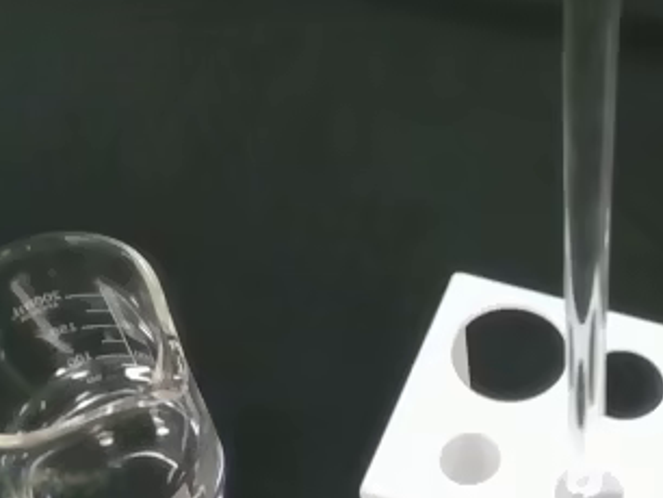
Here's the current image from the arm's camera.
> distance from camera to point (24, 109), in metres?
About 0.565 metres.
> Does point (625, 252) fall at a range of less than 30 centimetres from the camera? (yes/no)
no
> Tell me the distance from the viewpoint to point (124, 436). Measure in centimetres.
The camera is 36.1 centimetres from point (124, 436).
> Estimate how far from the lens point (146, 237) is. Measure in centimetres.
It's roughly 51.3 centimetres from the lens.
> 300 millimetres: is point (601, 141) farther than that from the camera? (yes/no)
yes
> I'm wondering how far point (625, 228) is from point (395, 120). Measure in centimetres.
Approximately 10.6 centimetres.
